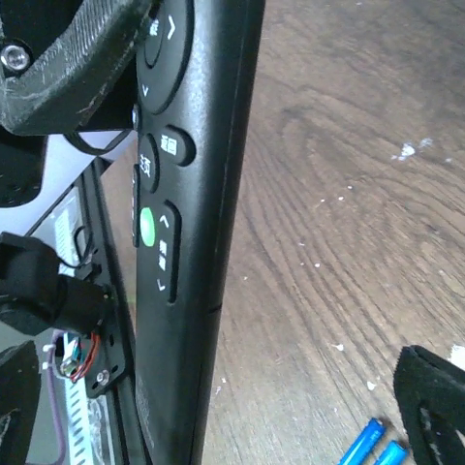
Operator: Which edge of the image, left or right, is the blue battery seen at (374, 430) closer to than the gripper is?
Robot: right
Operator: After rotating the image 180 degrees, would the blue battery seen at (374, 430) be shown lower than the remote control seen at (198, 57)?
Robot: no
Operator: Which side of the blue battery seen at (374, 430), left or right, should a spoon go if it must sit between the blue battery seen at (374, 430) and the remote control seen at (198, 57) in the picture?
Robot: left
Operator: Considering only the blue battery seen at (374, 430) and the remote control seen at (198, 57), is the remote control seen at (198, 57) in the background or the foreground?
Robot: the foreground
